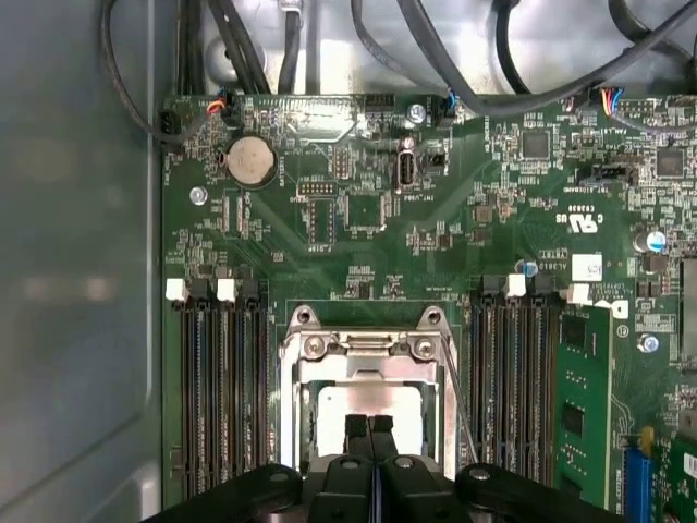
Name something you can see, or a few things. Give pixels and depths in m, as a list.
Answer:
- pale silver square cpu [326, 406]: 0.179 m

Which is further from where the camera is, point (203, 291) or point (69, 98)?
point (203, 291)

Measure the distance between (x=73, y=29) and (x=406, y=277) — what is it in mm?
146

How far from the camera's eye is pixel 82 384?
13.7 cm

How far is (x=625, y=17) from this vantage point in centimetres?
17.2

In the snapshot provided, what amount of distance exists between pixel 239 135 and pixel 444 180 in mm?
91

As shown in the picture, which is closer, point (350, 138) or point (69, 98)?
point (69, 98)

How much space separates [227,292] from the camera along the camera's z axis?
0.170 metres

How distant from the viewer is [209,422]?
0.186 m

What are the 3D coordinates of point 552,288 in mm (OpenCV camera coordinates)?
(86, 9, 179)

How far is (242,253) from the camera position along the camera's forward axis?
0.616 feet

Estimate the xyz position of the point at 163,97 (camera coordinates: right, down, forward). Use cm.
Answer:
(-8.0, -7.4, 18.9)

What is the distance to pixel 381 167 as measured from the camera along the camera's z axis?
0.187 m

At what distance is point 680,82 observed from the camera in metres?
0.194

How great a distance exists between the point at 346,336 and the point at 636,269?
0.128 meters

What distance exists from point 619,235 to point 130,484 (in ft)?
0.743

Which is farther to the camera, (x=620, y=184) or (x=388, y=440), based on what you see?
(x=620, y=184)

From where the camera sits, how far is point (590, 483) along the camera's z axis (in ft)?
0.520
